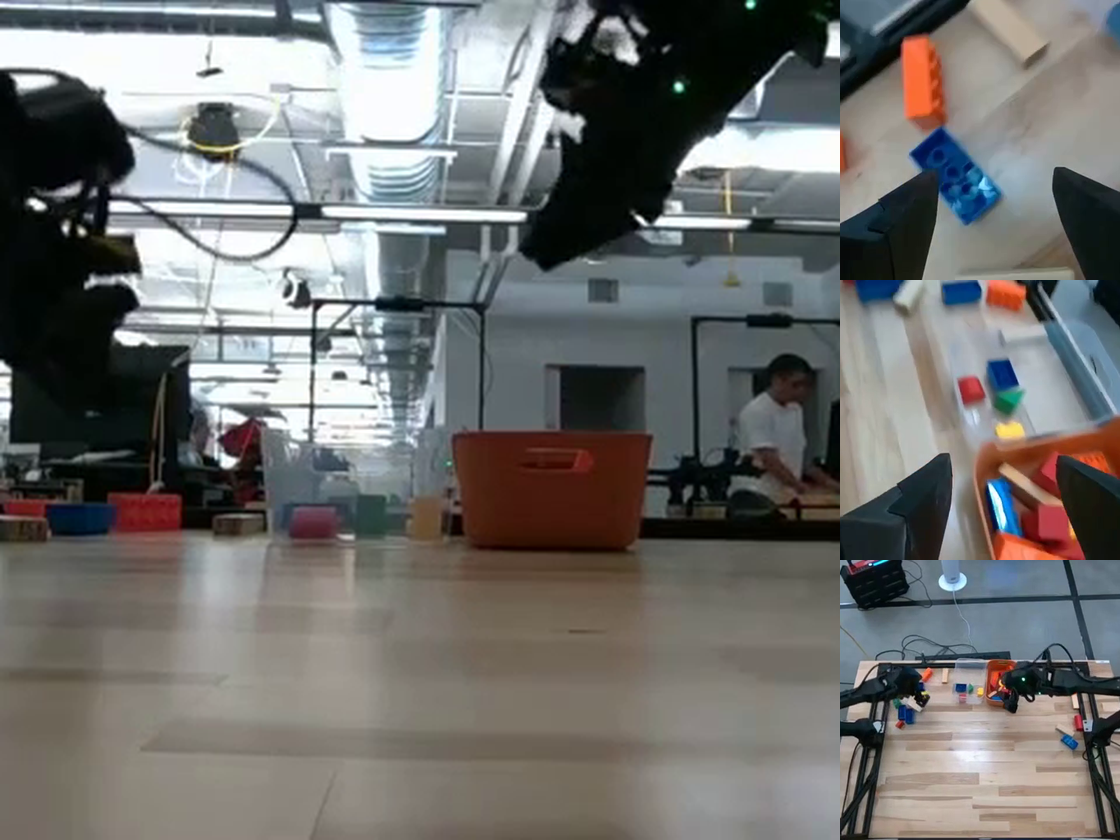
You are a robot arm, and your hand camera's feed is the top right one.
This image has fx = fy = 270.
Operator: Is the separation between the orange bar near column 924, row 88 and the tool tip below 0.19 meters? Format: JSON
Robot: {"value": true}
